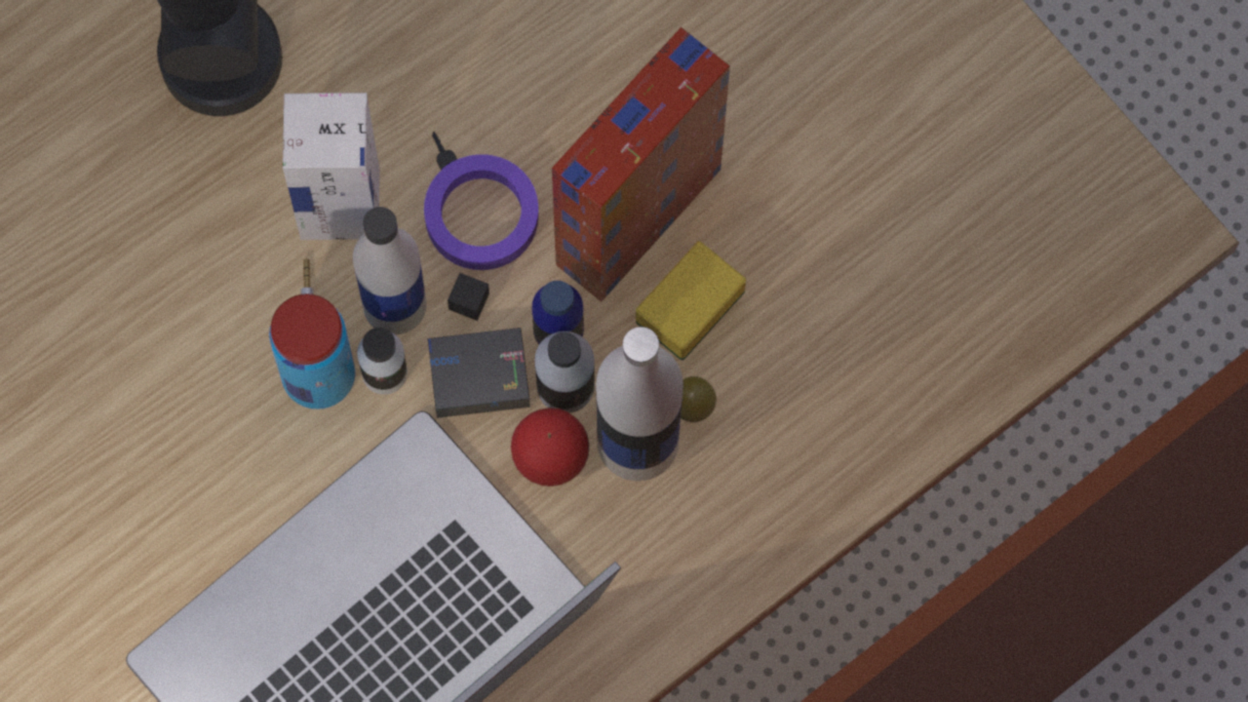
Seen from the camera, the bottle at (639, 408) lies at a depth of 308 centimetres.
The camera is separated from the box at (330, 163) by 316 centimetres.
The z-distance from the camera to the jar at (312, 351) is 316 centimetres.
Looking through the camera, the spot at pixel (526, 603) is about 323 centimetres away.
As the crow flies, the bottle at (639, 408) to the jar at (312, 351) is 30 centimetres.
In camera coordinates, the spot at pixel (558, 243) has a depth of 327 centimetres.
